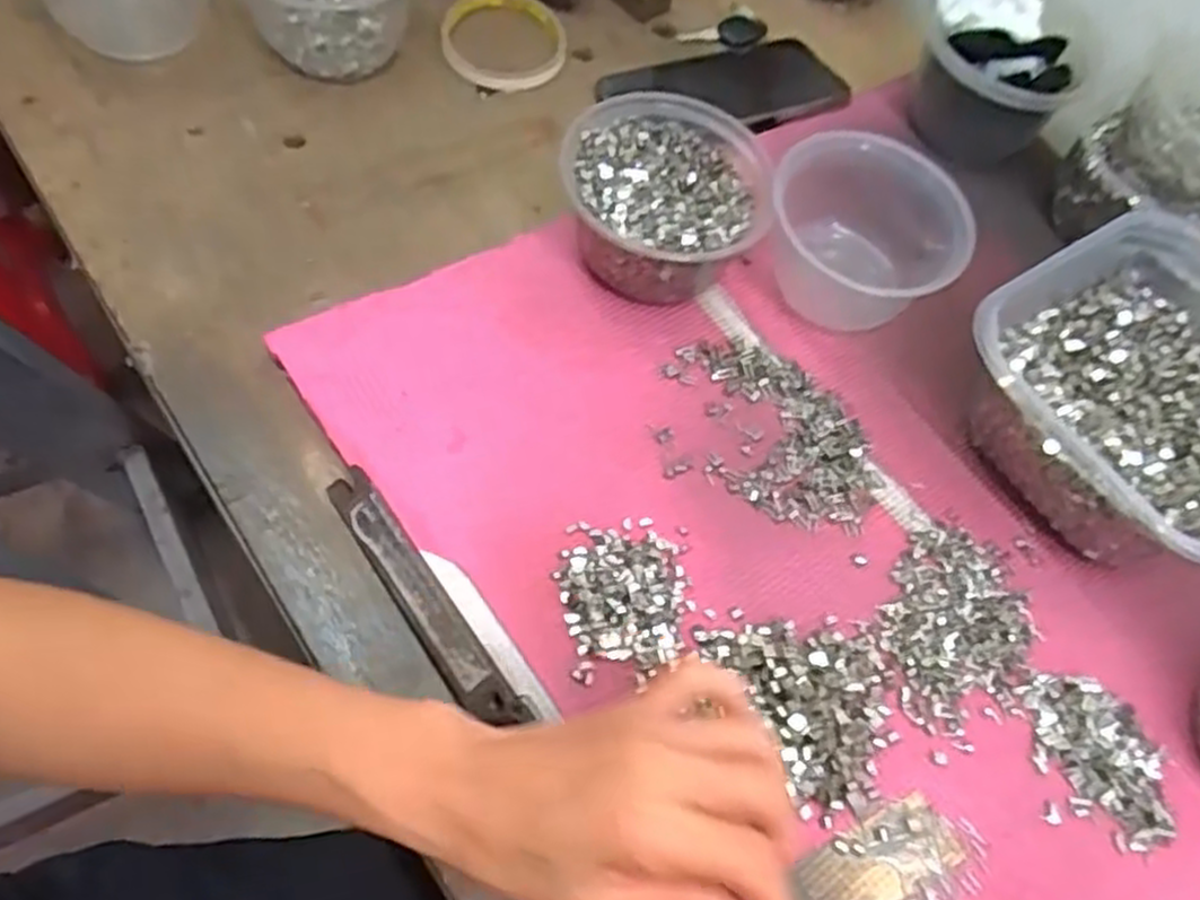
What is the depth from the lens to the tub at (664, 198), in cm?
49.3
